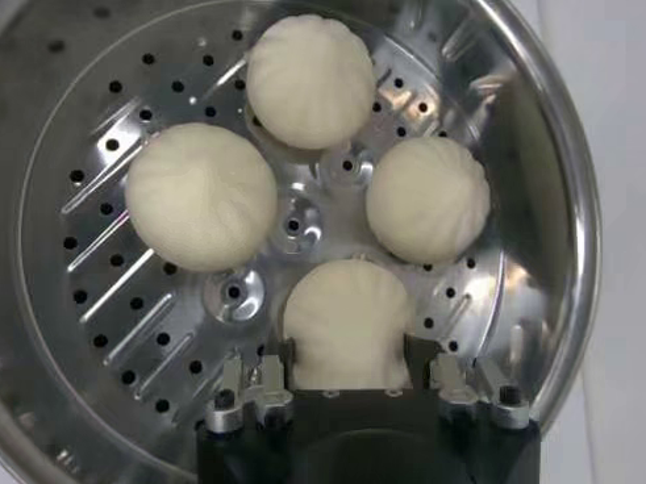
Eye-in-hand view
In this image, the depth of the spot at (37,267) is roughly 21.5 centimeters.
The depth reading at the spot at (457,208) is 22.2 centimeters.
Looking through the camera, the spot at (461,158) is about 23.2 centimeters away.
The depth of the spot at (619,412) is 41.8 centimeters.
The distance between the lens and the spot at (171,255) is 20.3 centimeters.
